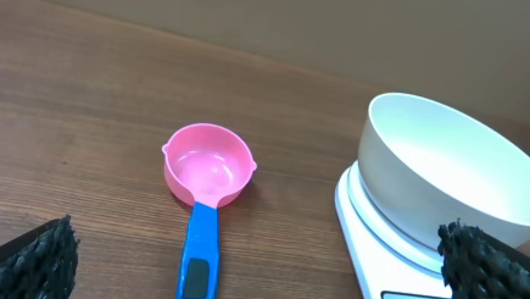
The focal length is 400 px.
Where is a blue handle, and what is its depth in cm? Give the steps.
Position in the image: (196, 291)
Edge pixels: (181, 261), (217, 265)
Size in pixels = sqrt((217 - 181)^2 + (265 - 261)^2) = 36 px
Actual size ≈ 2.4 cm
Distance = focal length * actual size / size in pixels = 400 * 2.4 / 36 = 26.7 cm
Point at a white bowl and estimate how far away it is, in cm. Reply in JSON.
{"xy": [445, 171], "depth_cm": 39.2}
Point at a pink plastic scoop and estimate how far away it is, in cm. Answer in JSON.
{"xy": [210, 164], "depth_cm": 34.5}
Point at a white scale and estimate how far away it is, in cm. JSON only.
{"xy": [407, 293], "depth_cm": 28.7}
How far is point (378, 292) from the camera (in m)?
0.280
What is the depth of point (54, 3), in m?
0.560
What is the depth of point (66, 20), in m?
0.529
